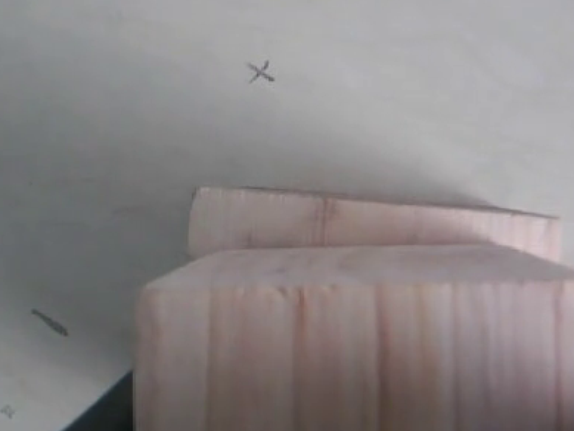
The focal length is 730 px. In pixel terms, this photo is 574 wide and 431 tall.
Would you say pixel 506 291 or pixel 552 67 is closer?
pixel 506 291

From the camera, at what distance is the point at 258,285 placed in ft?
0.308

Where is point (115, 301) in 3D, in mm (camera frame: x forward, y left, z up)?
(245, 55, -28)

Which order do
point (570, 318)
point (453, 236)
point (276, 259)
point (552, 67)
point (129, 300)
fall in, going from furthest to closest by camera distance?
point (129, 300)
point (552, 67)
point (453, 236)
point (276, 259)
point (570, 318)

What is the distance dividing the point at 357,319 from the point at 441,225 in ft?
0.213

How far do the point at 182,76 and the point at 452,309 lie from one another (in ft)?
0.553

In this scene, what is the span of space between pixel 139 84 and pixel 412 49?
0.089 metres

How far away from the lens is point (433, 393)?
90 millimetres

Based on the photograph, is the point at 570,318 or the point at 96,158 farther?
the point at 96,158

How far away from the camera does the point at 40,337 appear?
0.816 ft

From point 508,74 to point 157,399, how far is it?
0.170 m

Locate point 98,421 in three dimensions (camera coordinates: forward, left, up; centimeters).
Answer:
(9.8, 2.4, -2.7)

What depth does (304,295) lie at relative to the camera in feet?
0.300

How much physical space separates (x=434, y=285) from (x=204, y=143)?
0.158 m

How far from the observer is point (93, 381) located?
0.247m

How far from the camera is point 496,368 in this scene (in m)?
0.089

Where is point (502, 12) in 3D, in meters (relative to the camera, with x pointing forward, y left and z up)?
(0.223, -0.068, 0.064)

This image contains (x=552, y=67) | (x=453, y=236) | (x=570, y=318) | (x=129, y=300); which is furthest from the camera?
(x=129, y=300)

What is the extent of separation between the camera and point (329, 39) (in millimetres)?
231

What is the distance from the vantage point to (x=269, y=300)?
92 mm

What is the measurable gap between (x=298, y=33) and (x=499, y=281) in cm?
15.8

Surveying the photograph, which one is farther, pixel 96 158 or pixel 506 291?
pixel 96 158

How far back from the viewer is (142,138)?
242 mm
